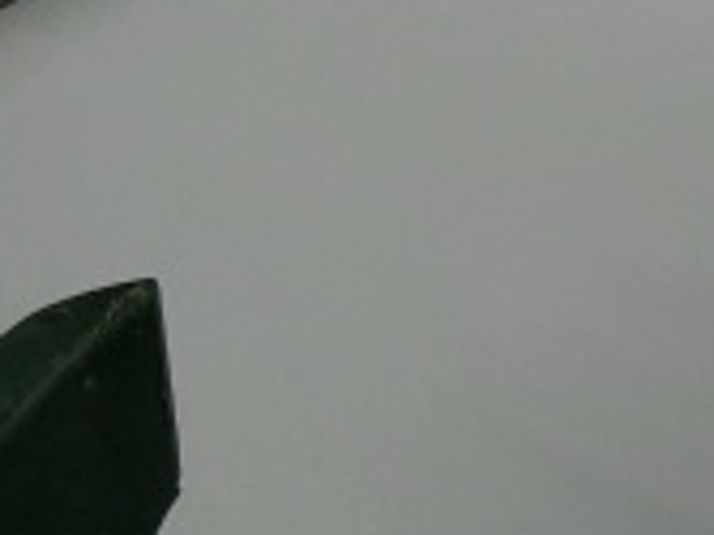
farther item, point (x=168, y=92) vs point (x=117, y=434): point (x=168, y=92)
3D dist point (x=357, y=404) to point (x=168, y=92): 191 mm
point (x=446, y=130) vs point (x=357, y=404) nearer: point (x=357, y=404)
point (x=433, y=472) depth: 240 mm
